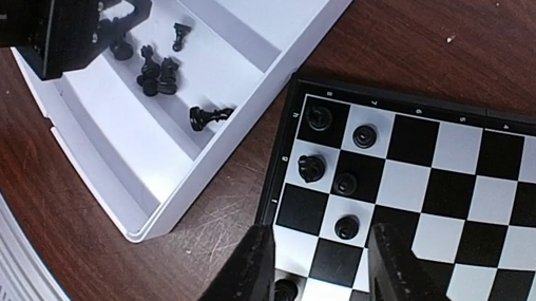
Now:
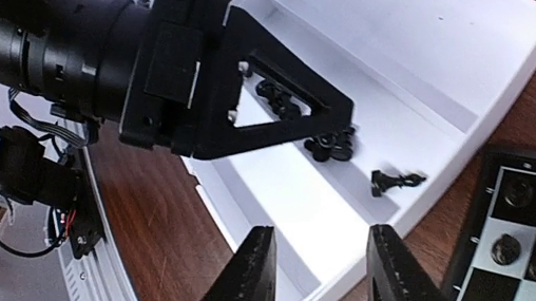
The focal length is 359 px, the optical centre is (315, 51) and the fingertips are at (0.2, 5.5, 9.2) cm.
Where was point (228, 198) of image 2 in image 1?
[81, 135]
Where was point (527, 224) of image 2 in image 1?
[329, 145]
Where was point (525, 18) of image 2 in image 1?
out of view
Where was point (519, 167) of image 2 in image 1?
[322, 94]
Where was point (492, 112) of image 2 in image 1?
[293, 50]
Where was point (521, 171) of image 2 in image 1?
[324, 98]
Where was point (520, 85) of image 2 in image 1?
[330, 20]
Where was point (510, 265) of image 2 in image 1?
[316, 181]
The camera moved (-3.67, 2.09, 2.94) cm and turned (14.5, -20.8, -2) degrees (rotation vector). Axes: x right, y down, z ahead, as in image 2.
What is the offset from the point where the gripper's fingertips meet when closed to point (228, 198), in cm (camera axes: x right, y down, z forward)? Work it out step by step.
Same point in image 1: (81, 135)
Lens distortion: too large to triangulate
Depth ~ 28.3 cm
Right of the camera ~ -7.4 cm
Down from the camera ~ 12.5 cm
Offset = (right, down, depth) - fingertips = (-7.4, 12.5, 28.3) - (0.2, 5.5, 9.2) = (-7.6, 7.0, 19.1) cm
Between the fingers? no
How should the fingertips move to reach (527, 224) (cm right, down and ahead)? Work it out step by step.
Same point in image 1: (329, 145)
Lens distortion: too large to triangulate
Depth ~ 16.8 cm
Right of the camera ~ 12.4 cm
Down from the camera ~ 10.1 cm
Offset = (right, down, depth) - fingertips = (12.4, 10.1, 16.8) - (0.2, 5.5, 9.2) = (12.2, 4.6, 7.6) cm
Between the fingers? no
